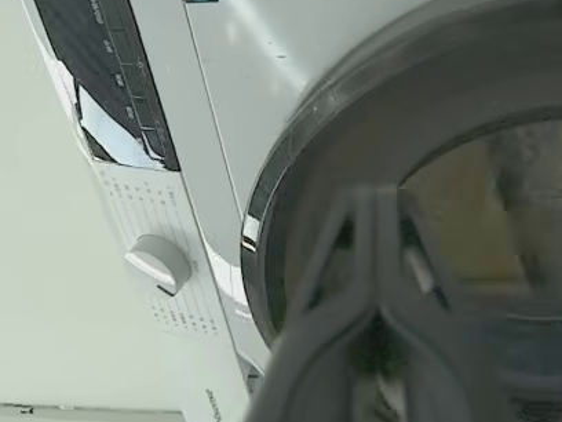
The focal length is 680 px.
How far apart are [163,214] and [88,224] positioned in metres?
0.86

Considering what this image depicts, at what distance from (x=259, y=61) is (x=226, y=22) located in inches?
1.27

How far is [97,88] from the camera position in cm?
51.2

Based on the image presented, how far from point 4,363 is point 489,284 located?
1.45 metres

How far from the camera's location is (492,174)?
50.1 centimetres

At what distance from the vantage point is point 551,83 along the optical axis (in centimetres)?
37.2

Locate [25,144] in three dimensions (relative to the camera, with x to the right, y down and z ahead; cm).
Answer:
(-46.0, -12.5, 130.5)

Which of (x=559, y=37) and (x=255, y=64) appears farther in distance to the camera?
(x=255, y=64)

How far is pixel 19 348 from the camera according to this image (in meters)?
1.69

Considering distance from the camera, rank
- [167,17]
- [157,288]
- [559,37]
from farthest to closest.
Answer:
[157,288] → [167,17] → [559,37]

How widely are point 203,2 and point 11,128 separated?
0.96 metres

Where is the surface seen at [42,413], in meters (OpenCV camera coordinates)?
(-0.588, 0.498, 1.816)

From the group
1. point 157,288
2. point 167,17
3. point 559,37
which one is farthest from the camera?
point 157,288

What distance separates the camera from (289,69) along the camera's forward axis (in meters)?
0.45

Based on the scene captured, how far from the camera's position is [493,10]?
0.34 meters

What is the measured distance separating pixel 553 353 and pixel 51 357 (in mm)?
1346

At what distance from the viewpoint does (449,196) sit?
0.51 meters

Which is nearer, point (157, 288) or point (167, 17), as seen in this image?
point (167, 17)

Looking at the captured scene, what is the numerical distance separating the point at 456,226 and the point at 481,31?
21.7 cm

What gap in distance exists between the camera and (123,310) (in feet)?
5.04

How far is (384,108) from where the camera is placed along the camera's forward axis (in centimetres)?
39.7

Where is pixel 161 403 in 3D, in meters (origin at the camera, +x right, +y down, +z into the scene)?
(-0.280, 0.456, 1.713)
